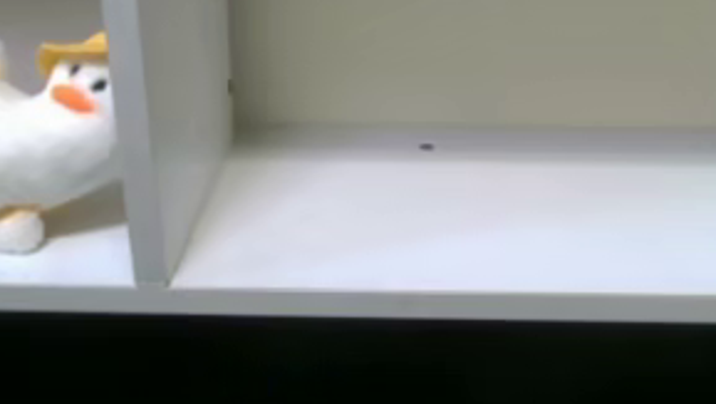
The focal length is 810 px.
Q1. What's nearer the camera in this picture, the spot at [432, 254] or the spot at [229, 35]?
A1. spot at [432, 254]

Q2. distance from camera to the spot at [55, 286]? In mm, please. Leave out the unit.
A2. 308

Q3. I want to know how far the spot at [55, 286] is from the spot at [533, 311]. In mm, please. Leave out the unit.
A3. 185

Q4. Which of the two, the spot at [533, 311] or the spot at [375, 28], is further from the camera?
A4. spot at [375, 28]

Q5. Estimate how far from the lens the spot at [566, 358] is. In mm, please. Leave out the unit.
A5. 419

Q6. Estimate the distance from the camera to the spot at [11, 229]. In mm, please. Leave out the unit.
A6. 327

